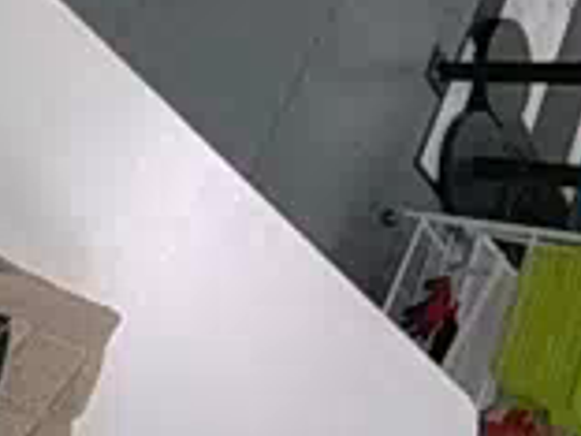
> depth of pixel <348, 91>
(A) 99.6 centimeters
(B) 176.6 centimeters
(B) 176.6 centimeters
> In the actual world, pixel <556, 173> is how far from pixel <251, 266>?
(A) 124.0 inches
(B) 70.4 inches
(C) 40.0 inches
(B) 70.4 inches
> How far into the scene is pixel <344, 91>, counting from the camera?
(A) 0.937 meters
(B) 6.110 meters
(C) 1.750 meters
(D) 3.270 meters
(C) 1.750 meters
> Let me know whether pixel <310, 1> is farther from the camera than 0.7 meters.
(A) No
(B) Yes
(B) Yes
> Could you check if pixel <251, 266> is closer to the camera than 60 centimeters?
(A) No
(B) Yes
(B) Yes
